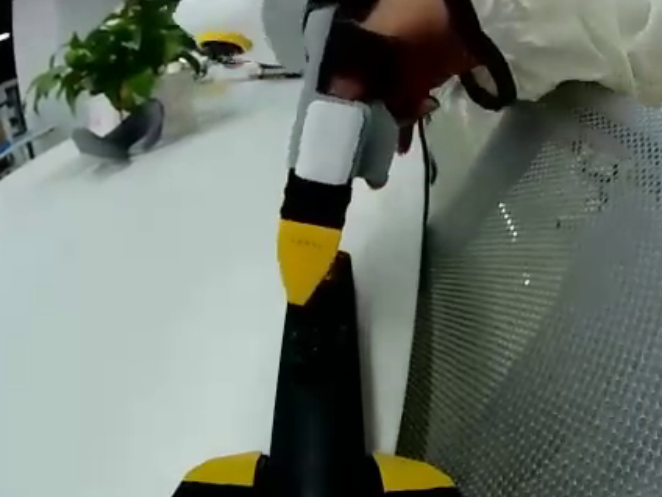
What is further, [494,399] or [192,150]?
[192,150]

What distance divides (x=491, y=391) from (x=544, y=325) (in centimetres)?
3.9

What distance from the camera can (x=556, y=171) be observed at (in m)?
0.146

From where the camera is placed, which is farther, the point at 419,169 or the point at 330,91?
the point at 419,169

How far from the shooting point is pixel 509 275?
156mm

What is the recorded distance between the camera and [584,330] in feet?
0.325

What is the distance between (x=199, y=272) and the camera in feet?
0.716

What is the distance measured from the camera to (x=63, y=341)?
6.28 inches

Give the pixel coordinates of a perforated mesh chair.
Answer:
(587, 358)

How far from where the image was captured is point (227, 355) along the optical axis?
0.527 feet

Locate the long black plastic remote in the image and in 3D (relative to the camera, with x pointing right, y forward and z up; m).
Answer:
(316, 388), at (-0.006, 0.128, -0.057)

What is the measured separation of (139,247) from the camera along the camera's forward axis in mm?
247

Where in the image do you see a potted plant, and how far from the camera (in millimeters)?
(125, 60), 428 millimeters

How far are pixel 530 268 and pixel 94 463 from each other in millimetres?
234

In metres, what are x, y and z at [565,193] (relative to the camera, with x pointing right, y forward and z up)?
(0.119, 0.136, 0.032)

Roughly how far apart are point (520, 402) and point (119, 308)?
0.237m

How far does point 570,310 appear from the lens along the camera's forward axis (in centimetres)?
11.1

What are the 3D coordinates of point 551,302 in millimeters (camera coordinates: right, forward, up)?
(98, 122, -21)

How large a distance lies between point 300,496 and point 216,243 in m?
0.199

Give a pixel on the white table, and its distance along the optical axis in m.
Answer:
(71, 341), 0.160 m
